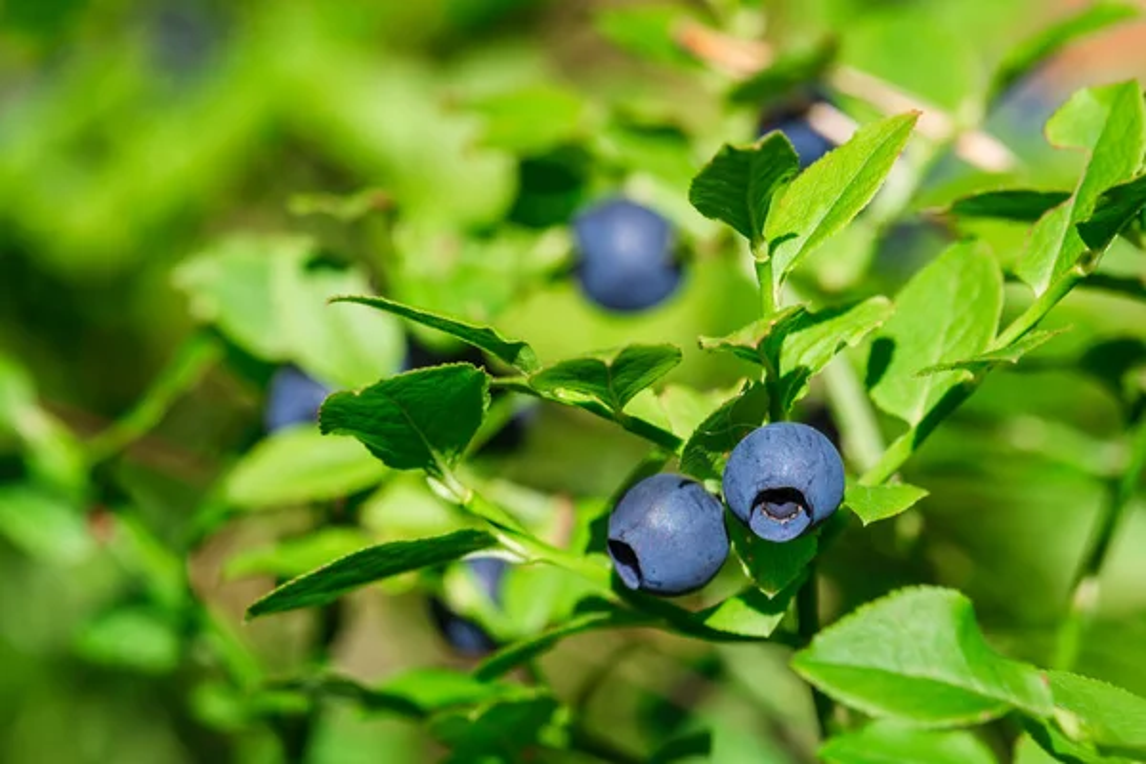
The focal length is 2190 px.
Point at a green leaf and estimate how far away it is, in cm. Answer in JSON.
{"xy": [919, 663], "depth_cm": 14.6}
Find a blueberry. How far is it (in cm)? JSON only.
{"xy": [667, 535], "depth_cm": 14.6}
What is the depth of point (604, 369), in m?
0.140
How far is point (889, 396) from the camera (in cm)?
16.0
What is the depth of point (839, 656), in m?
0.147
